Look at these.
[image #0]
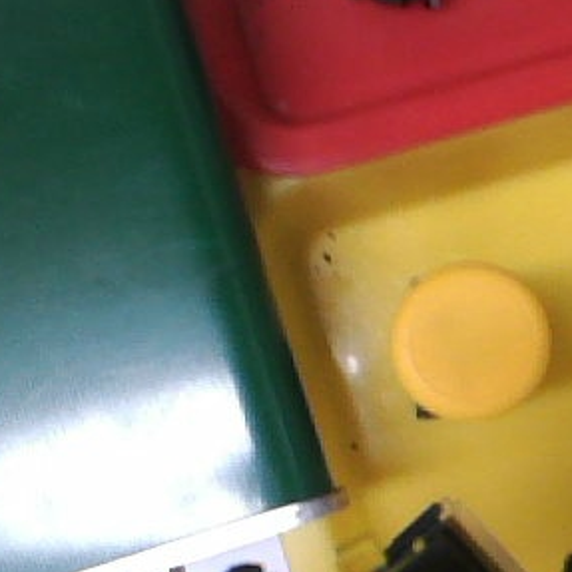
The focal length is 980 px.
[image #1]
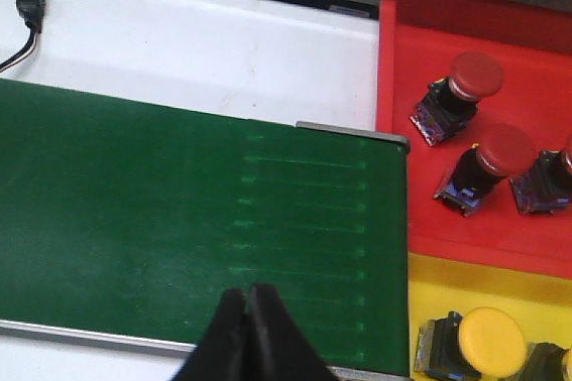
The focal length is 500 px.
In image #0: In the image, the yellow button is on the right.
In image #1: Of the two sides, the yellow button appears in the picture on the right.
